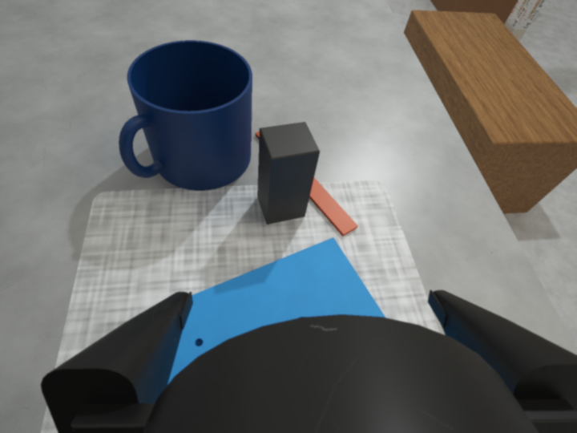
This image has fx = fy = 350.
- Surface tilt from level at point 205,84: 90°
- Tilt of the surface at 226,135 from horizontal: 90°
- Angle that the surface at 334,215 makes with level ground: 1°
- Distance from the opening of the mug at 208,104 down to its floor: 8 centimeters
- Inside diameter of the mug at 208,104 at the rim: 9 centimeters
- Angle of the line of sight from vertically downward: 35°
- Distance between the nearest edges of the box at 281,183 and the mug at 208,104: 3 centimeters
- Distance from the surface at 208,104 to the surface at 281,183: 15 centimeters
